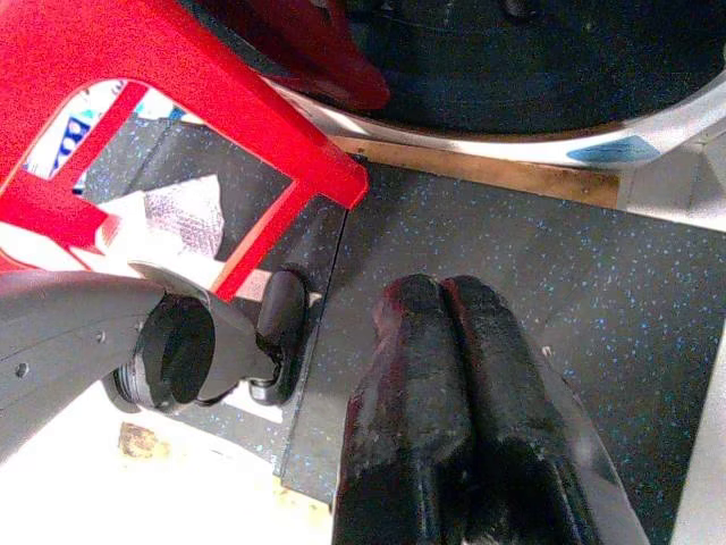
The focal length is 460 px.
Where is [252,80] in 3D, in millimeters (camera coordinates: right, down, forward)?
(-97, -163, 394)

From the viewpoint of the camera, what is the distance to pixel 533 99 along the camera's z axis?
1.647ft

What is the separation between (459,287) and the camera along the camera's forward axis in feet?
0.27

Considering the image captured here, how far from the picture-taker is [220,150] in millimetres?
695

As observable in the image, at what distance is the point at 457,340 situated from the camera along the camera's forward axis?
7.2cm

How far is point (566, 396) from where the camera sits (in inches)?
2.40

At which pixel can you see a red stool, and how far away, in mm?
(199,80), 345 mm

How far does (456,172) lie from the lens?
26.36 inches

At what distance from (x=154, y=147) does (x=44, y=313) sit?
0.60 metres

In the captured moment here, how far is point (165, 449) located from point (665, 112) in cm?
79.2

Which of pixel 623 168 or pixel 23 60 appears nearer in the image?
pixel 23 60

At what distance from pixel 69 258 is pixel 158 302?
0.45 meters

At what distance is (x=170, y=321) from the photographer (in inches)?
11.30

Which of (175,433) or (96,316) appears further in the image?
(175,433)

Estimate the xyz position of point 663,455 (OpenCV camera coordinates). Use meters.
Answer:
(0.359, 0.225, 0.547)

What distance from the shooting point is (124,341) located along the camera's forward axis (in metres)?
0.25

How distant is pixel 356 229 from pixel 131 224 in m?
0.36
